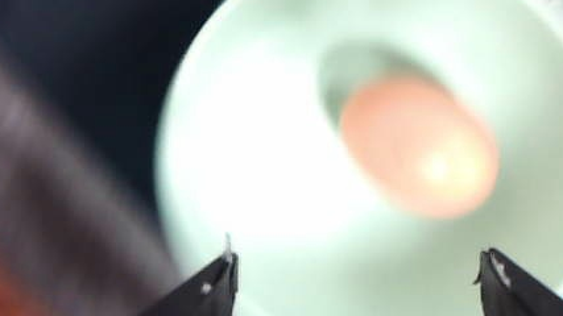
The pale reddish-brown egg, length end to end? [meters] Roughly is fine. About 0.06 m.
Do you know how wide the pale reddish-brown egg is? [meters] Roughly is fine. About 0.04 m.
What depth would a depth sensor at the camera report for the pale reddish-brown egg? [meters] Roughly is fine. About 0.21 m.
